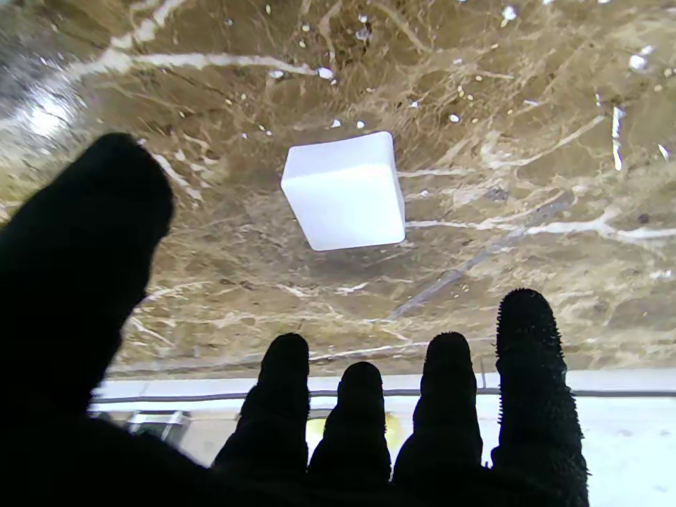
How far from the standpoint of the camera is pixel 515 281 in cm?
31.1

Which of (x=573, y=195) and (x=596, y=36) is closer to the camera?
(x=596, y=36)

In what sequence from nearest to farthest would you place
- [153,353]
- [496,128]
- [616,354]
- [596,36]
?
[596,36], [496,128], [616,354], [153,353]

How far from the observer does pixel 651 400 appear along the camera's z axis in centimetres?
37.4

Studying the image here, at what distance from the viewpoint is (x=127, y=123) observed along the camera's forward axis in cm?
21.1

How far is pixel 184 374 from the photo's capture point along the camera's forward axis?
20.52 inches

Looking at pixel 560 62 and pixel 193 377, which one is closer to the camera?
pixel 560 62

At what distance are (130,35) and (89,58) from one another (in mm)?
27

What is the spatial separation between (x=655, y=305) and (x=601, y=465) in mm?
153

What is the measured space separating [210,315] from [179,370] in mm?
178

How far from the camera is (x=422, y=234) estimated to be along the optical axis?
10.69 inches

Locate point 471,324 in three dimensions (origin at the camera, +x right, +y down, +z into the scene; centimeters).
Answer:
(12.8, 6.9, 37.3)

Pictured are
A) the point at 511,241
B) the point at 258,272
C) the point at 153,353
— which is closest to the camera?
the point at 511,241

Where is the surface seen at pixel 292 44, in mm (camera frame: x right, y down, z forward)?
(-21, -95, 175)

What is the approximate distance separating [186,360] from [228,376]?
0.206 feet

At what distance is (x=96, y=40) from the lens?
0.582ft

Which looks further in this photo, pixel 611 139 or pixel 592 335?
pixel 592 335

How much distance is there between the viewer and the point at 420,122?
0.20 m

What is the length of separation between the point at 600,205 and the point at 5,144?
364 millimetres

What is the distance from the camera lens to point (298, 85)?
0.623 feet

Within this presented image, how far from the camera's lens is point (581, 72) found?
178mm

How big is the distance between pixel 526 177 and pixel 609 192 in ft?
0.17

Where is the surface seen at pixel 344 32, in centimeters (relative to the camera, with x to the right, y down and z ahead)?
(0.3, -9.7, 17.0)
